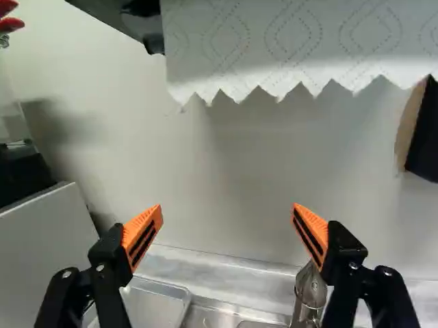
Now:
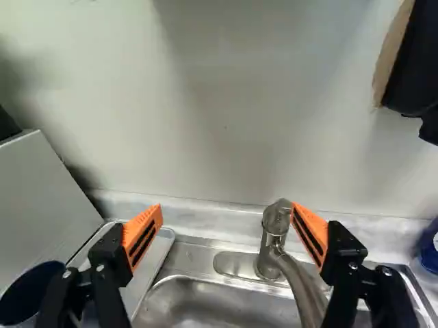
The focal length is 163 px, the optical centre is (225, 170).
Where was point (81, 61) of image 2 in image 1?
[127, 125]
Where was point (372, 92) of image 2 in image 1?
[395, 157]
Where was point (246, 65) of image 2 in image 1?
[273, 135]
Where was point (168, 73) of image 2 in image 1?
[202, 138]
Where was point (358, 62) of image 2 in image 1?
[379, 134]
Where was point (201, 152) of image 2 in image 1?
[226, 207]
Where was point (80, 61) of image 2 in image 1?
[125, 125]
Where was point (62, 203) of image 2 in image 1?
[81, 256]
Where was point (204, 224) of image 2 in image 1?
[224, 284]
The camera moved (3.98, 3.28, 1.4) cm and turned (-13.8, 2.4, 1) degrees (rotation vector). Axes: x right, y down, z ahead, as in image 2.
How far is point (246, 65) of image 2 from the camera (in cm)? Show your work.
In image 1: (273, 135)
Lens distortion: small
With the camera's turn undone = (273, 135) rotated by (13.8, -2.4, -1) degrees = (268, 91)
Disparity in y = 91 - 65 = 26 px
Pixels from centre = 91 - 170 = -79 px
Depth = (focal length * move down - pixels from centre * move ahead) / disparity = (163 * 3.28 - (-79) * 1.4) / 26 = (534.64 - (-110.6)) / 26 = 645.24 / 26 = 24.8 cm
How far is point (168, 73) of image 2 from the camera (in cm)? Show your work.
In image 1: (202, 138)
Lens distortion: small
With the camera's turn undone = (202, 138) rotated by (13.8, -2.4, -1) degrees = (192, 94)
Disparity in x = 192 - 168 = 24 px
Pixels from centre = 192 - 225 = -33 px
Depth = (focal length * move right - pixels from centre * move ahead) / disparity = (163 * 3.98 - (-33) * 1.4) / 24 = (648.74 - (-46.2)) / 24 = 694.94 / 24 = 29.0 cm
